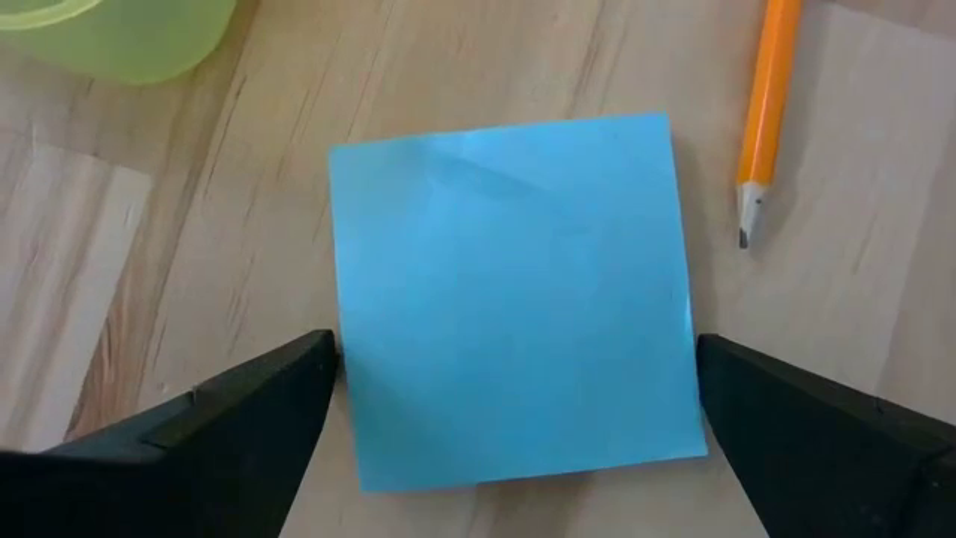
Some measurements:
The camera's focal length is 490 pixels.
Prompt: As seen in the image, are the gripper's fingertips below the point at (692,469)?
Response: no

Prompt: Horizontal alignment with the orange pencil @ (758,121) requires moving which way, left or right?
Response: right

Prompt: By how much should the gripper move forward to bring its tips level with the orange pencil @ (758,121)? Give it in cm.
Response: 2.2 centimetres

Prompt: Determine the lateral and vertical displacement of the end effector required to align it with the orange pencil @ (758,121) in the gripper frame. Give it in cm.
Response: right 5.5 centimetres / up 5.0 centimetres

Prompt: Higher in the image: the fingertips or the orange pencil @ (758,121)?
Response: the orange pencil @ (758,121)

